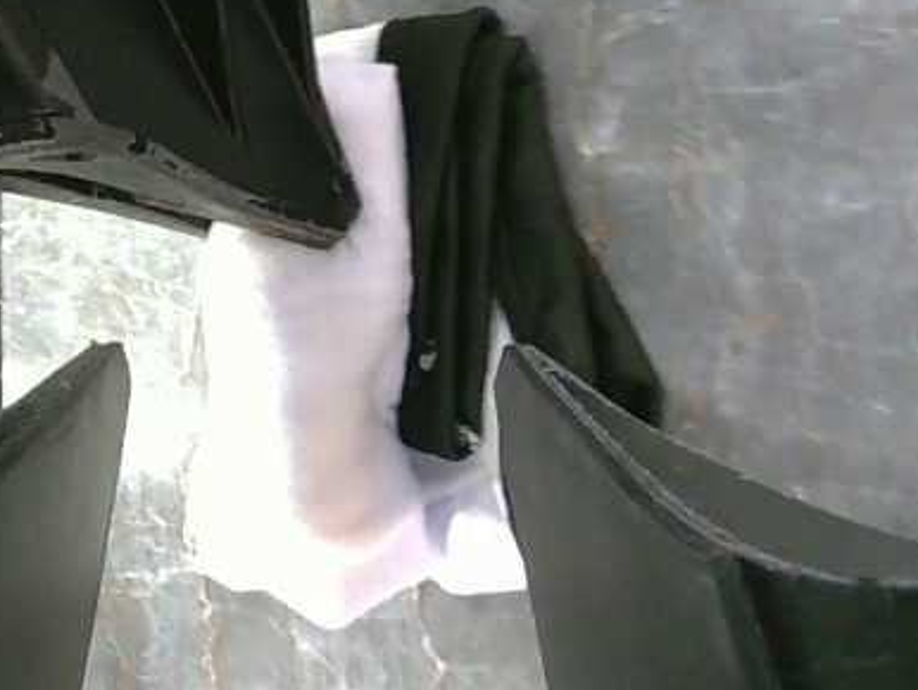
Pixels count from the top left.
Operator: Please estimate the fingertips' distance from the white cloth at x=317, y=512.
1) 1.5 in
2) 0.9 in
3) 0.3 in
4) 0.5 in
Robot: 1
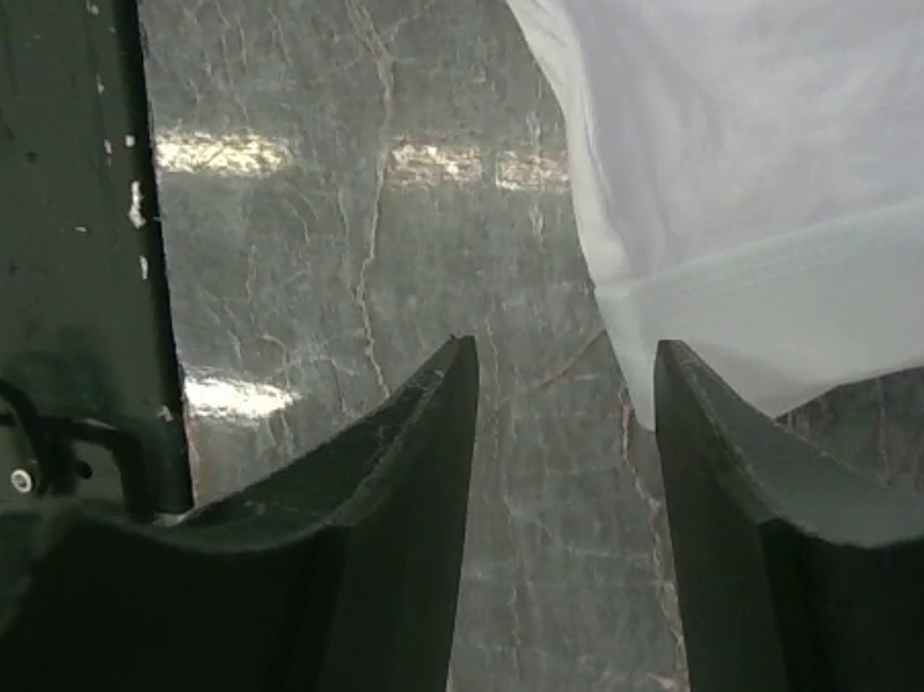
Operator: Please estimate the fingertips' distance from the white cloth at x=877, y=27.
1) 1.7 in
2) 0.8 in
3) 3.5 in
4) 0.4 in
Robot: 3
